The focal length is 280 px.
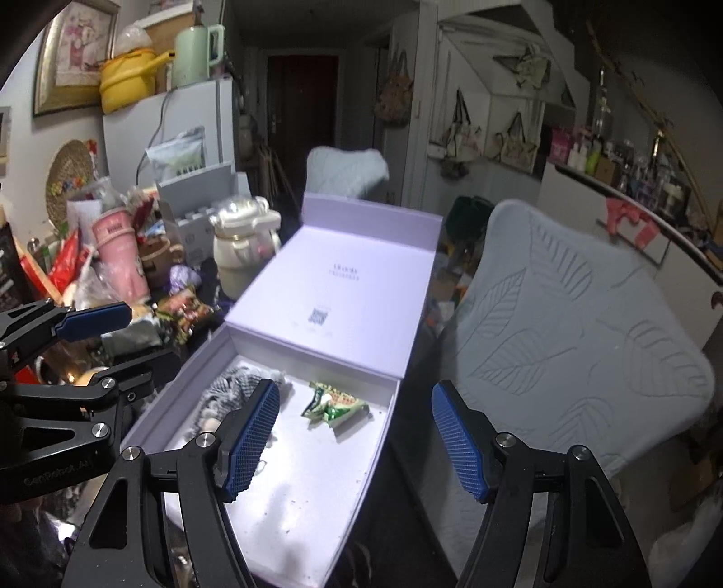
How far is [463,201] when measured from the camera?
1.728 metres

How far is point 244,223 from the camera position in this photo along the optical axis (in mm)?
358

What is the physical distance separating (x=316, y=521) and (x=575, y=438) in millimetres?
337

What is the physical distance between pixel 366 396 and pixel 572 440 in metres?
0.295

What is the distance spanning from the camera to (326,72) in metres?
2.588

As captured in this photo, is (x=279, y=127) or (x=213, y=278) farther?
(x=279, y=127)

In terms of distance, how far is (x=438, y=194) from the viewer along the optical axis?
1.818 metres

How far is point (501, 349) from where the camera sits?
38.8 cm

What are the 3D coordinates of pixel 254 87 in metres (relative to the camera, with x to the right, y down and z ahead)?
(-1.245, -2.693, 2.434)

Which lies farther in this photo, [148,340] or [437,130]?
[437,130]

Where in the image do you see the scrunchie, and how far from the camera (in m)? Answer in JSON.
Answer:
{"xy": [235, 385], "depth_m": 0.250}

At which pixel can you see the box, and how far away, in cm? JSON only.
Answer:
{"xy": [316, 475], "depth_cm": 23.5}

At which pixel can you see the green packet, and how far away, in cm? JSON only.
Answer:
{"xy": [335, 405], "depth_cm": 28.3}

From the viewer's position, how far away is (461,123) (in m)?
1.474

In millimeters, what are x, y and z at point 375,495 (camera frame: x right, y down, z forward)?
(19, 179, 225)

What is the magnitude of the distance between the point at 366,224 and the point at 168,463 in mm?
402

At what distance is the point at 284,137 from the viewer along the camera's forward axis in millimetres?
3024

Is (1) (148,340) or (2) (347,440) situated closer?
(2) (347,440)

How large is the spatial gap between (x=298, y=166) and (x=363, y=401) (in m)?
3.688

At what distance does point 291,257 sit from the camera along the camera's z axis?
15.45 inches
